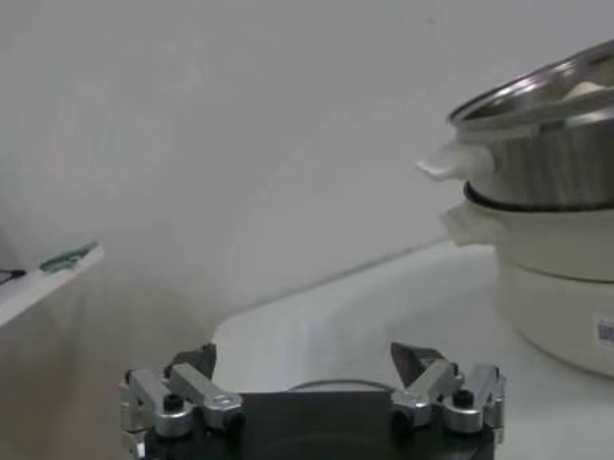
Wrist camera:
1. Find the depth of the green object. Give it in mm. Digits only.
583
